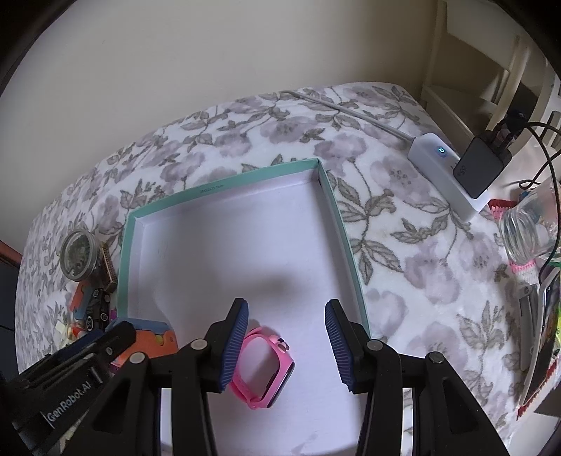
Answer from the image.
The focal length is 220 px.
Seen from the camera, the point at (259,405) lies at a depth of 5.2 inches.
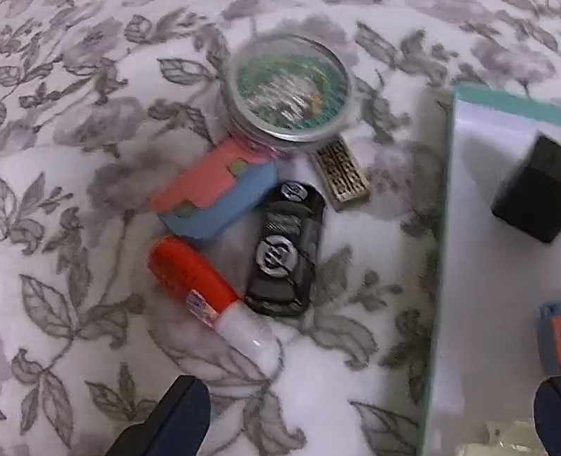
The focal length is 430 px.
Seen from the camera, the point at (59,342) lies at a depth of 8.7 inches.
